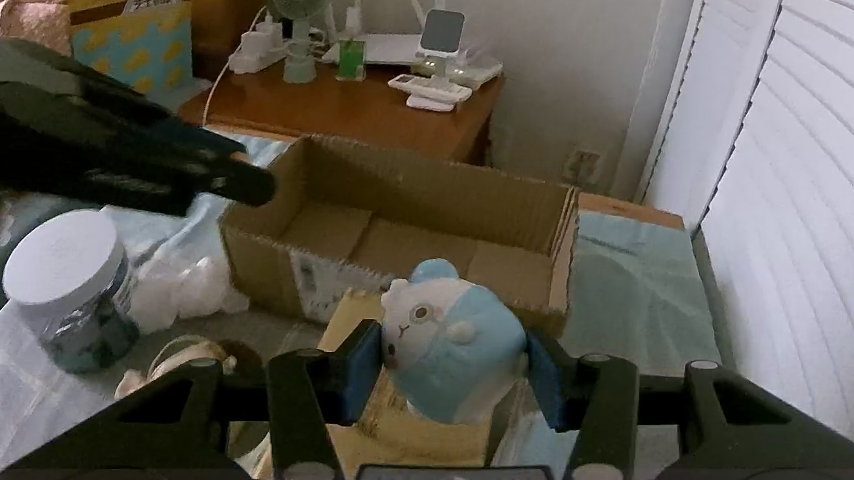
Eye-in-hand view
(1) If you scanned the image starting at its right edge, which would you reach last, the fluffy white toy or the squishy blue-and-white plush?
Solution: The fluffy white toy.
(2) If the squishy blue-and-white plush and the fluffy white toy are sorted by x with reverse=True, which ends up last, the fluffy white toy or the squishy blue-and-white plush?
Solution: The fluffy white toy.
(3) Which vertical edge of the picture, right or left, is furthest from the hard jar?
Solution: Right.
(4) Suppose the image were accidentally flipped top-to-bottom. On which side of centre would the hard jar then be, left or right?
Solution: Left.
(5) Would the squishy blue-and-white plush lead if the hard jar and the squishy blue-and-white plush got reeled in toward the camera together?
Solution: Yes.
